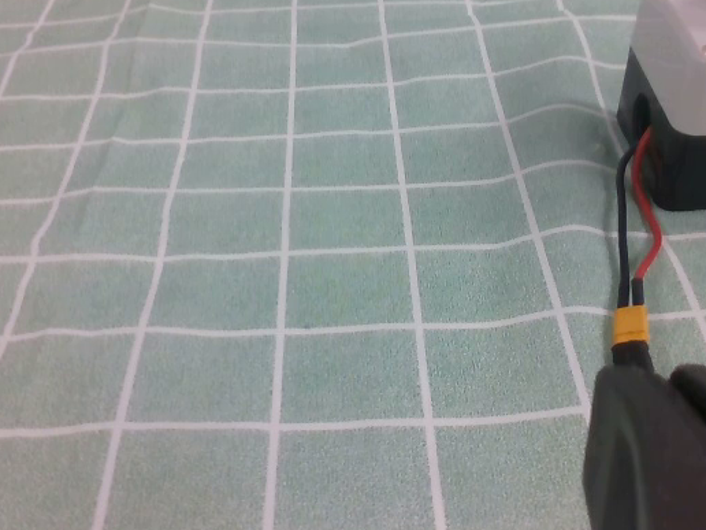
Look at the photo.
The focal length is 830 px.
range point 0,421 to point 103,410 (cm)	3.7
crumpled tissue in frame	False
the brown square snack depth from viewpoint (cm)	Can't see any brown square snack
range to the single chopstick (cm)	Not visible
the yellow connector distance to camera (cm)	28.1
